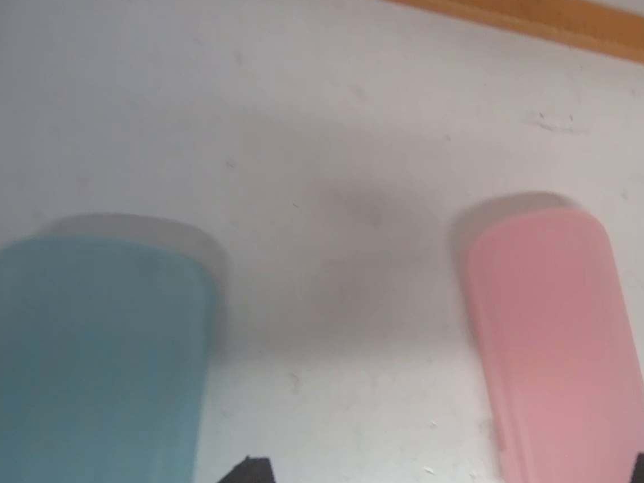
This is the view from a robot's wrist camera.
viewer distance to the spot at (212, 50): 21 centimetres
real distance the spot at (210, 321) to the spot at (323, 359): 5 centimetres
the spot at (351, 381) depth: 18 centimetres
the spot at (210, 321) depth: 18 centimetres
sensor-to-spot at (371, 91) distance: 20 centimetres
